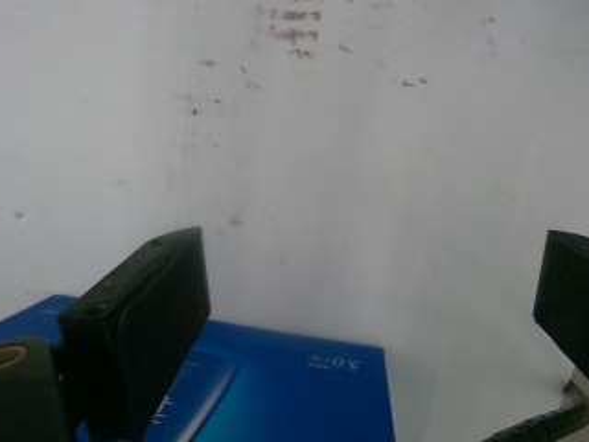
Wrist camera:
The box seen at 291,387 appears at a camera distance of 23 cm.
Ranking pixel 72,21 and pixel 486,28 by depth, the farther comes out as pixel 72,21.
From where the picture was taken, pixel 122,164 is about 28 cm away.
